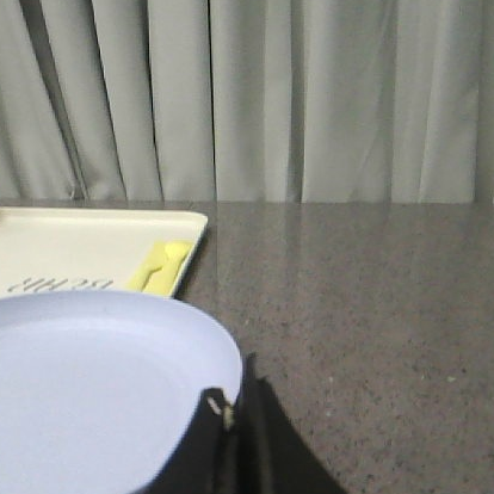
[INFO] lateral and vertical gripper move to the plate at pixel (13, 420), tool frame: 12 cm to the left and 12 cm down.
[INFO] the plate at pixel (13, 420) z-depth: 33 cm.
